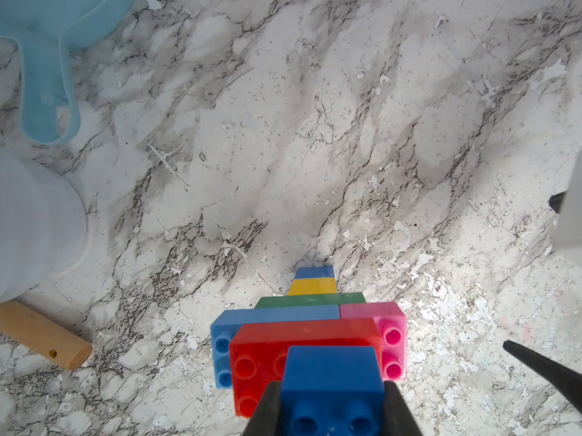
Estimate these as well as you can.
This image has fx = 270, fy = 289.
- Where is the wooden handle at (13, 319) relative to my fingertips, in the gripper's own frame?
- left 10.2 inches, down 2.7 inches and forward 4.4 inches
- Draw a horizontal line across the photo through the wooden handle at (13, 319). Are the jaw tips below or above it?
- below
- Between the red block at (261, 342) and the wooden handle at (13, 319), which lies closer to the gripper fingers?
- the red block
